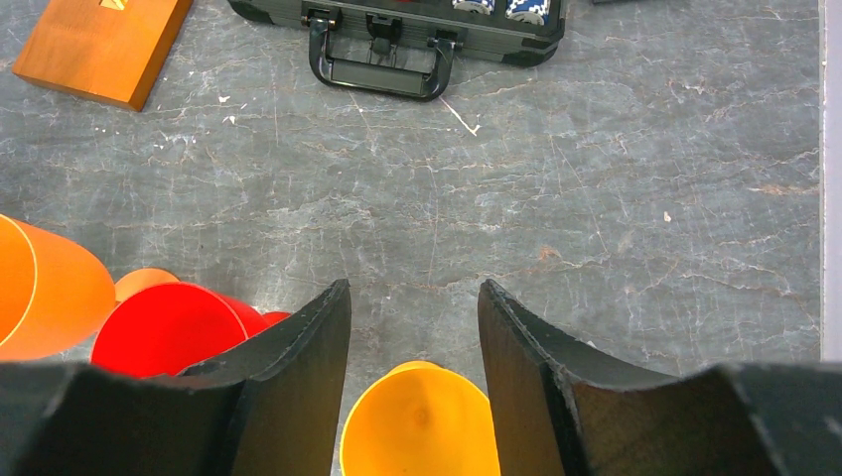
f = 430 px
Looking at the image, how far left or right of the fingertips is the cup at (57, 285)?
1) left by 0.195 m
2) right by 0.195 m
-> 1) left by 0.195 m
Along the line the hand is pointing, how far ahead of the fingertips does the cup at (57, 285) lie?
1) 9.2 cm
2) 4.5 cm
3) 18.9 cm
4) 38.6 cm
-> 2) 4.5 cm
